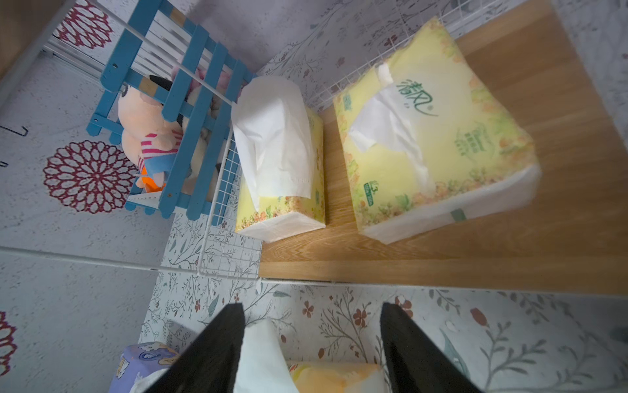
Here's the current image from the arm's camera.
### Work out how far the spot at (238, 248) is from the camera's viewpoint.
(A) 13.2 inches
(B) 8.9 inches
A

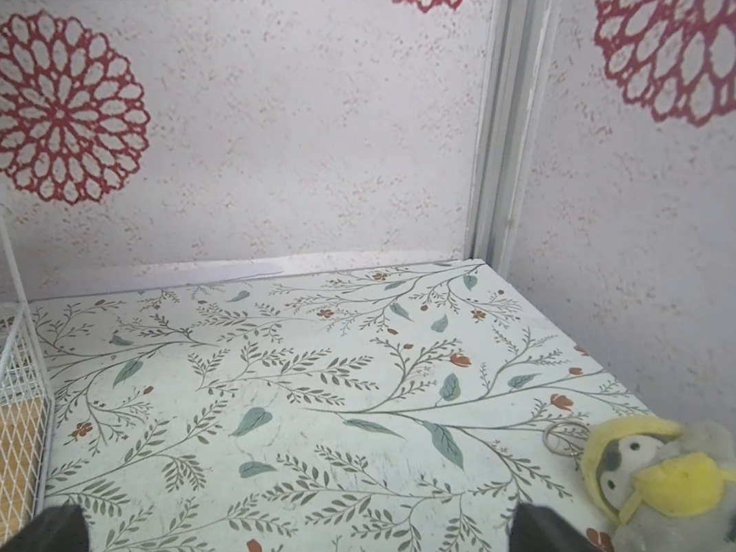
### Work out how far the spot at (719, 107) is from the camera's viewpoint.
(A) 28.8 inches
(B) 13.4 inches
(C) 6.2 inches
B

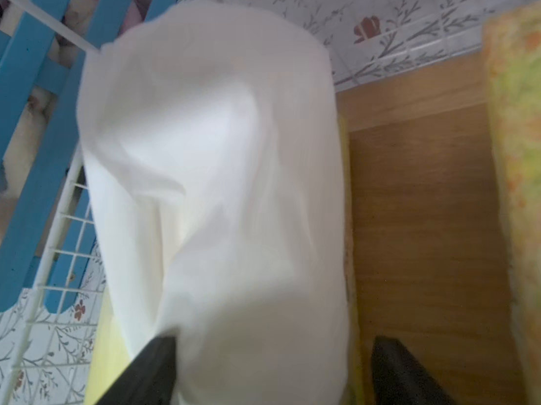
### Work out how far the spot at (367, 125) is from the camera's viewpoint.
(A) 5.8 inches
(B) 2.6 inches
A

